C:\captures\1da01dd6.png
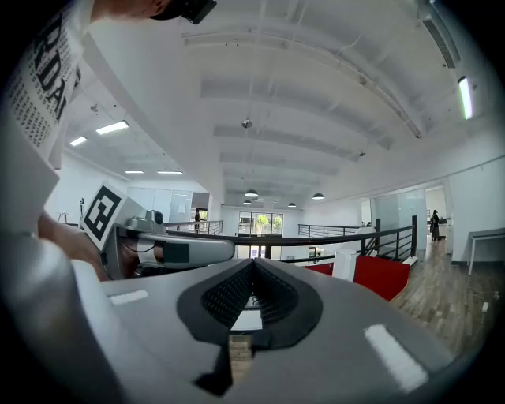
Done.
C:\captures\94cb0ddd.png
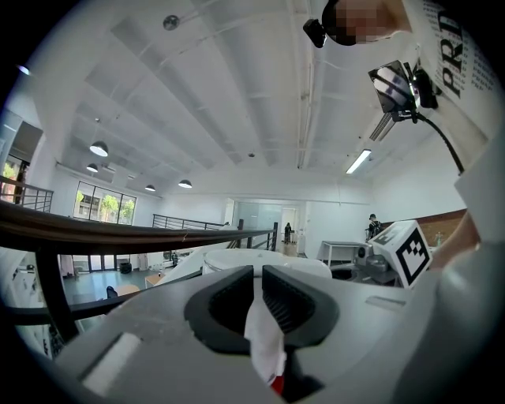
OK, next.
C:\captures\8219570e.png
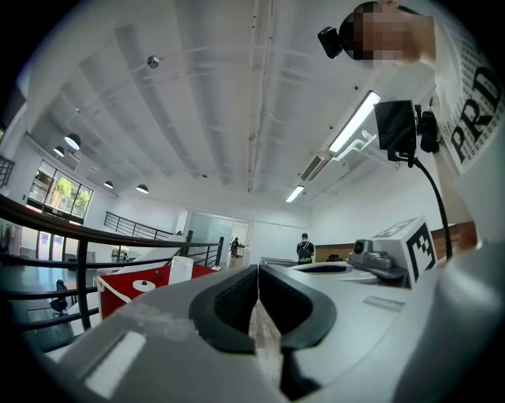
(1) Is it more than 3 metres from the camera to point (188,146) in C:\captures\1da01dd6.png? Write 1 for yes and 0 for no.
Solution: 0
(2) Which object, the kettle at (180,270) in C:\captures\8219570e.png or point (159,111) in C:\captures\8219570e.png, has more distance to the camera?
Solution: point (159,111) in C:\captures\8219570e.png
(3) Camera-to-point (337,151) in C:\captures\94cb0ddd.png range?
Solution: 3.01 metres
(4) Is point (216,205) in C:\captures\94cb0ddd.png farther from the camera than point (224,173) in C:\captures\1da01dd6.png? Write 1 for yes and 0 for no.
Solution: 0
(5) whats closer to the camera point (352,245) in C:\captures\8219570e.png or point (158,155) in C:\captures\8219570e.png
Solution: point (352,245) in C:\captures\8219570e.png
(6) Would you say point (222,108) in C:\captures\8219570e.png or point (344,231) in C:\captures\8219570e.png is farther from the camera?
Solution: point (344,231) in C:\captures\8219570e.png
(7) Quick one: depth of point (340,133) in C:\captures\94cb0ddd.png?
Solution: 2.33 metres
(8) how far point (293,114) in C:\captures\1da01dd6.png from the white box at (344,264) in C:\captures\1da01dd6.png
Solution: 3.14 metres
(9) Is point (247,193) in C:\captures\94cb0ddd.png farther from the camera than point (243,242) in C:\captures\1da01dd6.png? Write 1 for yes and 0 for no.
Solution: 1
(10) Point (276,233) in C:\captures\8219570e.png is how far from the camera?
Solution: 4.81 metres
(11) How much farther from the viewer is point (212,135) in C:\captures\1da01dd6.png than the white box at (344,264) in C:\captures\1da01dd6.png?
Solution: 2.74 metres
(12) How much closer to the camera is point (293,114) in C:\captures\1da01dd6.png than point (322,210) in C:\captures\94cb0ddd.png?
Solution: 1.49 metres
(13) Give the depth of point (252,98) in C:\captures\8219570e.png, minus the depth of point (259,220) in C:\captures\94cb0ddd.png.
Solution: -4.58 metres
